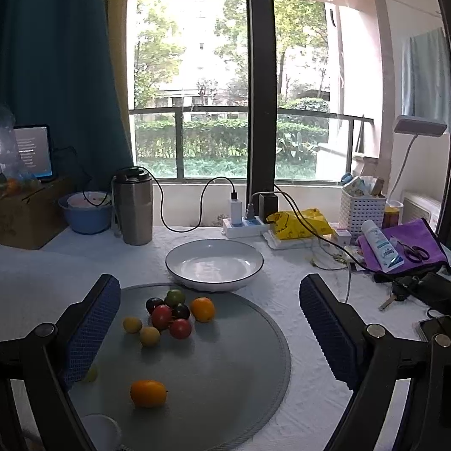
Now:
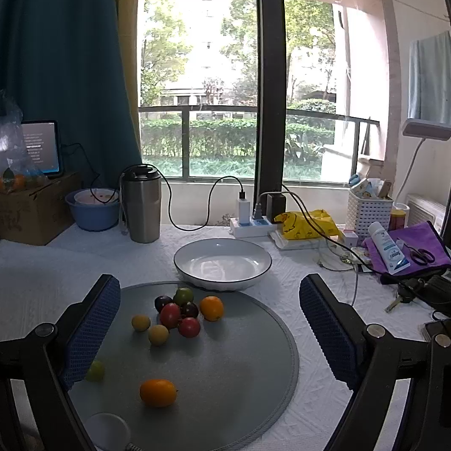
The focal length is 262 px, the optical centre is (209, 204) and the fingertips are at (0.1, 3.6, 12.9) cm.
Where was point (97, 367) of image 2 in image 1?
[92, 368]
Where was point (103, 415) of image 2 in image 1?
[94, 417]
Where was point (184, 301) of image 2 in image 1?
[175, 303]
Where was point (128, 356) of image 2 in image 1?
[119, 357]
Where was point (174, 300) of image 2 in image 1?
[166, 302]
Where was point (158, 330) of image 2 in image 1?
[149, 331]
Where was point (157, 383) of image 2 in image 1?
[147, 384]
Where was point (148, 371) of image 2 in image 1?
[139, 372]
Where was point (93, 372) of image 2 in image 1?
[90, 372]
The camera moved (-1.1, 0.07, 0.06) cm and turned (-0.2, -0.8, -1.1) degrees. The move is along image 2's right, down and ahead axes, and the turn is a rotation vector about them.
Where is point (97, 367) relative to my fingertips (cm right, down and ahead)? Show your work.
Match in image 1: (92, 368)
Lens distortion: too large to triangulate
Depth ≈ 22.8 cm
Right of the camera ≈ -12.4 cm
Down from the camera ≈ 18.1 cm
From the fingertips = (right, down, depth) - fingertips = (-12.4, 18.1, 22.8) - (0.1, 3.6, 12.9) = (-12.5, 14.5, 9.9) cm
Between the fingers? no
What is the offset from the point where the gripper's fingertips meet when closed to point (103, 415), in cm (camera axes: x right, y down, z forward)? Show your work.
Match in image 1: (94, 417)
Lens distortion: too large to triangulate
Depth ≈ 17.9 cm
Right of the camera ≈ -10.5 cm
Down from the camera ≈ 21.0 cm
From the fingertips = (right, down, depth) - fingertips = (-10.5, 21.0, 17.9) - (0.1, 3.6, 12.9) = (-10.6, 17.4, 5.0) cm
Between the fingers? no
